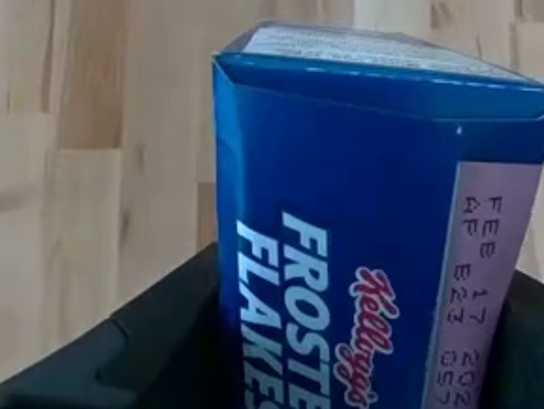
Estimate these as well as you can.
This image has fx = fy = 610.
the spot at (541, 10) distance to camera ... 34.0cm
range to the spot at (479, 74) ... 7.4cm
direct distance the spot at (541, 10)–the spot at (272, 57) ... 32.2cm
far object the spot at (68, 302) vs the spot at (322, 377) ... the spot at (68, 302)
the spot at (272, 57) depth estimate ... 7.4cm
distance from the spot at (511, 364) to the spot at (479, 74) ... 3.8cm
